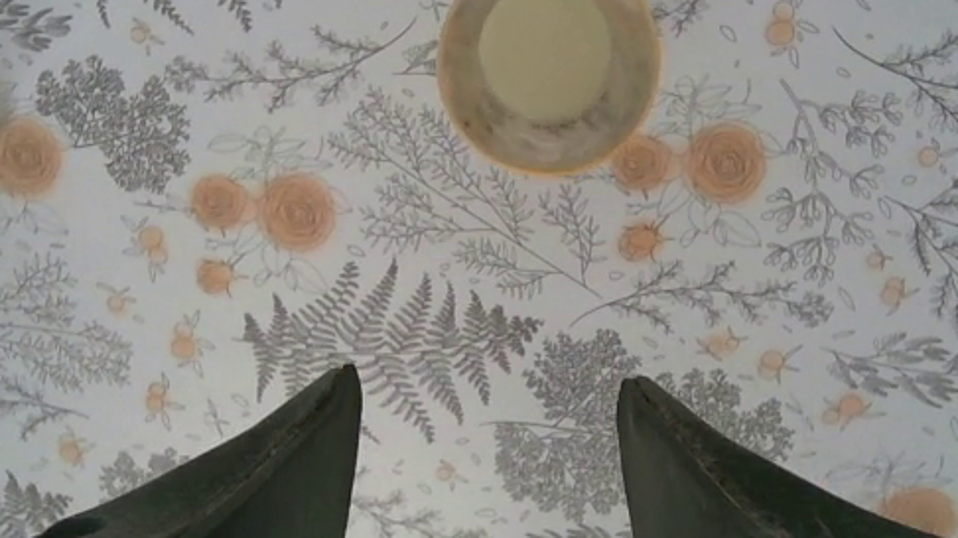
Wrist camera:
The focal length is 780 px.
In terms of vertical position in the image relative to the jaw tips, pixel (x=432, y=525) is further down.
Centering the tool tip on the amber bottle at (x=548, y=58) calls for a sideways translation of 1.3 cm to the right.
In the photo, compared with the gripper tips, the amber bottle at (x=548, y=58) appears higher.
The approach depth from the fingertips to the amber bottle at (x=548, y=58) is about 7.3 cm.
